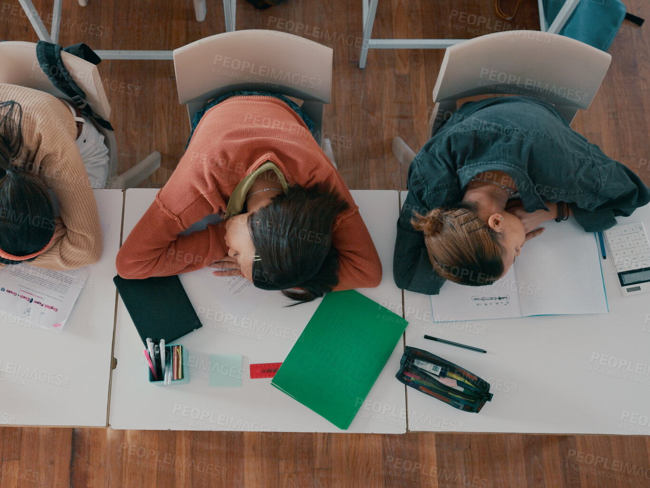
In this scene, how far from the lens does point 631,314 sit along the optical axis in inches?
63.9

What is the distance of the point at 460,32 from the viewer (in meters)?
2.73

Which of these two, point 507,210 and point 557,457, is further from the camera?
point 557,457

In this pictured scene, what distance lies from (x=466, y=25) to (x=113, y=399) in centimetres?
233

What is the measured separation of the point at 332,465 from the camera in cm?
217

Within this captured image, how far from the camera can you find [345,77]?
260 centimetres

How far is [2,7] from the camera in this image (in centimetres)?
255

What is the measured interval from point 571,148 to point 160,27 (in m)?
1.95

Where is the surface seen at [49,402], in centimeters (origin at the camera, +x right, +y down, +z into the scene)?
(-75, 43, 143)

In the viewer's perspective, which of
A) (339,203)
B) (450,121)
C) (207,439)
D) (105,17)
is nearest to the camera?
(339,203)

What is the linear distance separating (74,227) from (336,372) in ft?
2.72

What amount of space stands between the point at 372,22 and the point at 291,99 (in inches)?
31.1

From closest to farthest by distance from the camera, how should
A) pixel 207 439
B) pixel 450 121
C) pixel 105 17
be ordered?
pixel 450 121 → pixel 207 439 → pixel 105 17

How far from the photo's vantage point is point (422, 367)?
1517 mm

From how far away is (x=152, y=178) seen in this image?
2.37 m

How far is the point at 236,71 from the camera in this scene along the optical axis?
1.63m

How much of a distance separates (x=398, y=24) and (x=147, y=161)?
54.6 inches

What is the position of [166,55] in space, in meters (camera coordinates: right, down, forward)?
(-0.71, -0.85, 2.40)

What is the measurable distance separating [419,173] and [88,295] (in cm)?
100

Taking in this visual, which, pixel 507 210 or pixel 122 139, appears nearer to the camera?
pixel 507 210

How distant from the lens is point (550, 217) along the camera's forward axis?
164 centimetres

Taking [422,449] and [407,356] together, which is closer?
[407,356]

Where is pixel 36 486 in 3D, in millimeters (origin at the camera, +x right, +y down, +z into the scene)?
(-1129, 951, 2050)
